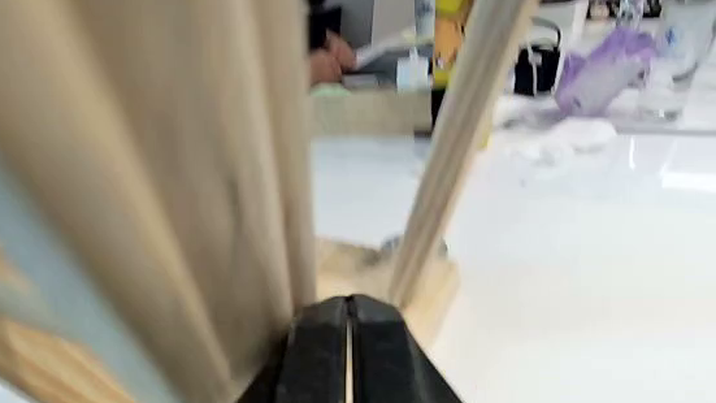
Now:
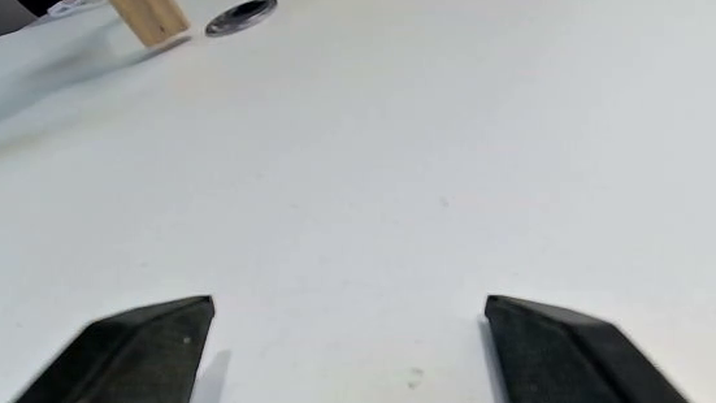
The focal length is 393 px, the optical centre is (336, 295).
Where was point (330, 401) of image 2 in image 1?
out of view
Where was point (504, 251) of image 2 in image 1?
out of view
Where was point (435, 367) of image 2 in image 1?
out of view
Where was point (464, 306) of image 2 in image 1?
out of view
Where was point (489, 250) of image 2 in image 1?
out of view
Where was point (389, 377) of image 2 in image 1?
out of view
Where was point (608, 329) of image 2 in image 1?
on the gripper
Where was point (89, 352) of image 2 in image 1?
on the gripper
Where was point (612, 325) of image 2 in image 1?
on the gripper
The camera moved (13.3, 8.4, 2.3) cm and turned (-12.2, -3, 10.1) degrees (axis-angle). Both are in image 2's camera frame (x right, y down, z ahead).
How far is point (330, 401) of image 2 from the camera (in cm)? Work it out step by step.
In image 1: out of view, so can't triangulate
Depth ≈ 10.3 cm
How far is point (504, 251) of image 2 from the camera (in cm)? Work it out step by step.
In image 1: out of view, so can't triangulate
Depth ≈ 11.5 cm
